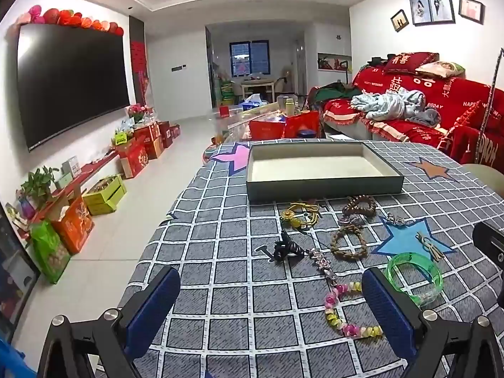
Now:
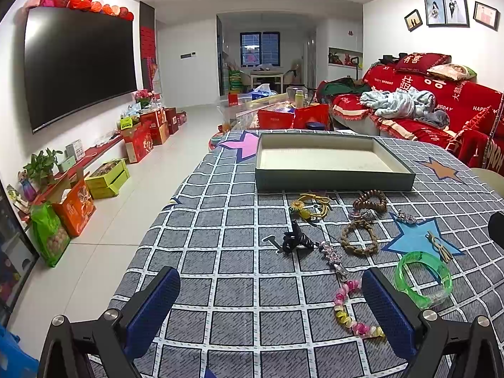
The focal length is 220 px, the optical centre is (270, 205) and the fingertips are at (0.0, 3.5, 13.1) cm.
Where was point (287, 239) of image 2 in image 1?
[278, 248]
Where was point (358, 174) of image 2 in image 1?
[347, 180]
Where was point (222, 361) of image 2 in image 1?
[220, 365]
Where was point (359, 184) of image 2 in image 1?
[349, 190]
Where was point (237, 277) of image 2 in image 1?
[232, 286]
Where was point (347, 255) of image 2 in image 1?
[337, 261]
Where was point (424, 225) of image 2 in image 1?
[414, 226]
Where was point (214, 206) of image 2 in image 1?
[208, 220]
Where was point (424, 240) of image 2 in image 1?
[414, 241]
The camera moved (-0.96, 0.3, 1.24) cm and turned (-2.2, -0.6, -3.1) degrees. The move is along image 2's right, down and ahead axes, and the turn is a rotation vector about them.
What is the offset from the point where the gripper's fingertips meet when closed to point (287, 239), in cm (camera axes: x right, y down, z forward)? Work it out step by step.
In image 1: (278, 248)
Lens distortion: small
With the camera's turn undone = (278, 248) rotated by (2.2, 0.6, 3.1) degrees = (278, 240)
Disparity in x = 278 − 287 = -9 px, too small to triangulate
Depth by eye ≈ 24.0 cm
Right of the camera = (x − centre x) × depth ÷ focal length = (287 − 270) × 24.0 ÷ 220 = 1.9 cm
Down from the camera = (y − centre y) × depth ÷ focal length = (239 − 205) × 24.0 ÷ 220 = 3.7 cm
Offset = (right, down, depth) − fingertips = (1.9, 3.7, 24.0) − (0.0, 3.5, 13.1) = (1.9, 0.2, 10.9) cm
Between the fingers? no
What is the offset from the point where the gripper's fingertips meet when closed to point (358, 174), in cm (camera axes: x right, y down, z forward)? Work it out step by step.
In image 1: (347, 180)
Lens distortion: small
With the camera's turn undone = (347, 180) rotated by (2.2, 0.6, 3.1) degrees = (351, 176)
Disparity in x = 351 − 358 = -7 px, too small to triangulate
Depth by eye ≈ 33.2 cm
Right of the camera ≈ 14.2 cm
Down from the camera ≈ -5.0 cm
Offset = (right, down, depth) − fingertips = (14.2, -5.0, 33.2) − (0.0, 3.5, 13.1) = (14.2, -8.5, 20.1) cm
Between the fingers? no
